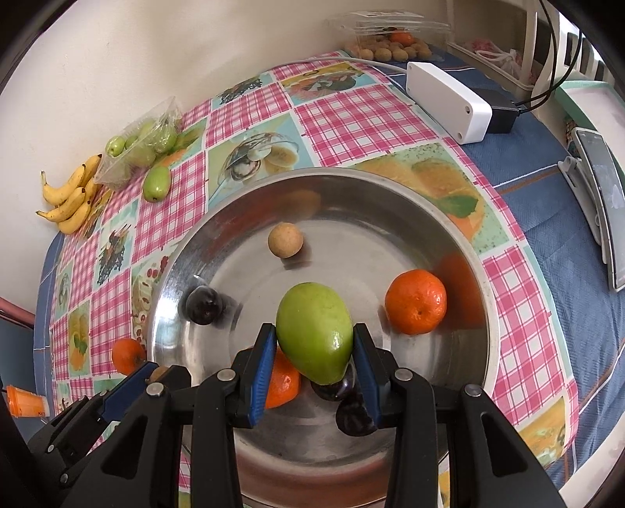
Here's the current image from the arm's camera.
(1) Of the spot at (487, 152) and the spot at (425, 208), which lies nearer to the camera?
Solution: the spot at (425, 208)
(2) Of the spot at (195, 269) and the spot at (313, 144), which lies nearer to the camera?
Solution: the spot at (195, 269)
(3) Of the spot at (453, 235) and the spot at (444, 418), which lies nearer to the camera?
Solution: the spot at (444, 418)
